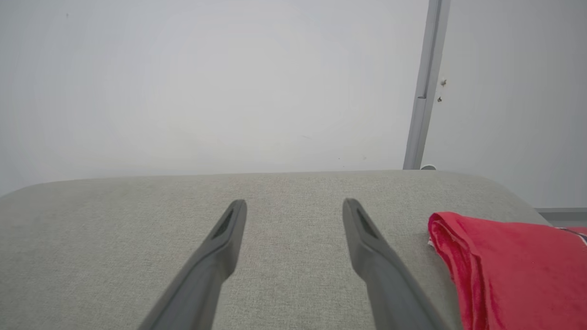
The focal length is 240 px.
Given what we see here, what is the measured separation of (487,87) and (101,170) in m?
1.078

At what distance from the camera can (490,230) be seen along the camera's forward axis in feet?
0.755

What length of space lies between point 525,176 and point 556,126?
15.1 centimetres

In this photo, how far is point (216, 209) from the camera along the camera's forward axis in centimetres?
35.8

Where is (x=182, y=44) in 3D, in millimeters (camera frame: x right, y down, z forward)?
(-250, -272, 529)

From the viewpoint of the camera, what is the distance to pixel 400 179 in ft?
1.375

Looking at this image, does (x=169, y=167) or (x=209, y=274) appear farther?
(x=169, y=167)

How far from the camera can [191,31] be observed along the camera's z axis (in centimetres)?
51.6

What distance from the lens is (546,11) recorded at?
0.485 metres

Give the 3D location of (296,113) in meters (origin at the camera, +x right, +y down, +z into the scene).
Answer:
(0.008, -0.126, 0.586)

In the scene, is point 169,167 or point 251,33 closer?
point 251,33

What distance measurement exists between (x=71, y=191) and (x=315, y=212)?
0.516 metres

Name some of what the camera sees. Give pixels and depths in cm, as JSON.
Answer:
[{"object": "bar", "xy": [422, 88], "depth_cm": 57.3}, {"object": "garment", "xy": [516, 271], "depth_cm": 20.0}]

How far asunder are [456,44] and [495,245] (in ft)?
1.645

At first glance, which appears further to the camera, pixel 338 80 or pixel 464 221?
pixel 338 80

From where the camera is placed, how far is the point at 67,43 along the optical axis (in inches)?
21.26

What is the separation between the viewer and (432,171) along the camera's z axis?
1.481 ft

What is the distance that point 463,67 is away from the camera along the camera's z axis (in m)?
0.554
